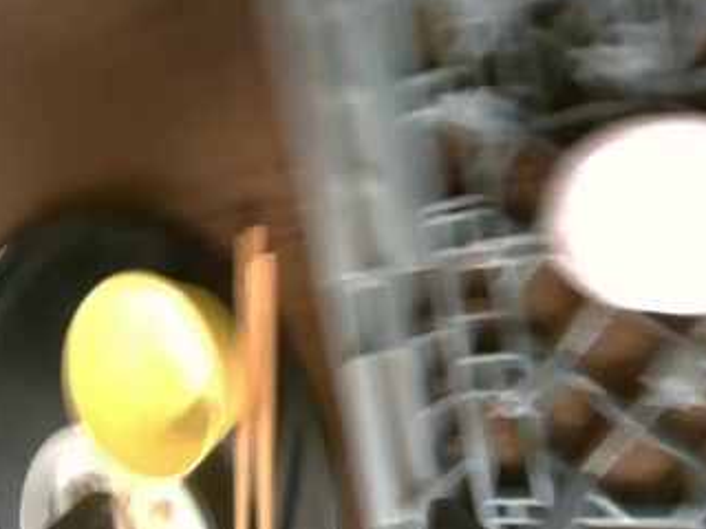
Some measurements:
Prompt: what is the distance from camera to the spot at pixel column 157, row 168 minus the distance to the spot at pixel column 579, row 300
In centimeters, please.
Response: The spot at pixel column 157, row 168 is farther from the camera than the spot at pixel column 579, row 300 by 11.8 cm.

Prompt: From the camera, how far is the chopsticks near column 254, row 426 (centimeters)?
Response: Relative to the camera, the chopsticks near column 254, row 426 sit at a depth of 39.9 cm.

Prompt: What depth would a depth sensor at the camera report for the spot at pixel column 541, row 146 (centimeters)?
Response: Along the camera's viewing axis, the spot at pixel column 541, row 146 is 33.1 cm out.

Prompt: Along the viewing direction, how far away is the spot at pixel column 376, row 124 (centimeters)?
Response: Measured from the camera, the spot at pixel column 376, row 124 is 32.0 cm away.

Prompt: How far is the spot at pixel column 179, row 221 from where the picture was taken (centimeters)?
Response: In camera coordinates, the spot at pixel column 179, row 221 has a depth of 44.4 cm.

Prompt: Give me the range from the camera to the spot at pixel column 133, row 333. In centimeters, please.
Response: As far as I can tell, the spot at pixel column 133, row 333 is 43.0 cm from the camera.

Prompt: Depth to the spot at pixel column 47, row 459, please. In centimeters, please.
Response: The distance between the lens and the spot at pixel column 47, row 459 is 49.1 cm.

